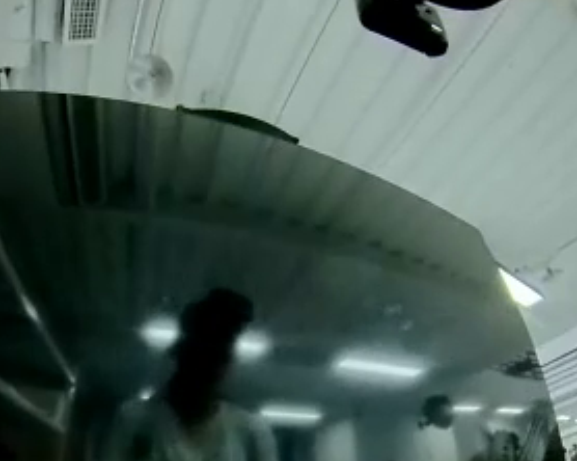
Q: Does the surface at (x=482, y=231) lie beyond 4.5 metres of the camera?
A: No
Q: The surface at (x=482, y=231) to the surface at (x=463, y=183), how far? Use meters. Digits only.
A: 0.5
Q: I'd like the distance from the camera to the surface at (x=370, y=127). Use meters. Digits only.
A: 1.9
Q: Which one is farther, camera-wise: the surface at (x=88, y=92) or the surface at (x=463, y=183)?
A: surface at (x=463, y=183)
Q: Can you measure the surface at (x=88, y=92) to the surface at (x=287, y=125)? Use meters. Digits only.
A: 1.1
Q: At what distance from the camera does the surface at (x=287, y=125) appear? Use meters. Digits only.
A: 1.9
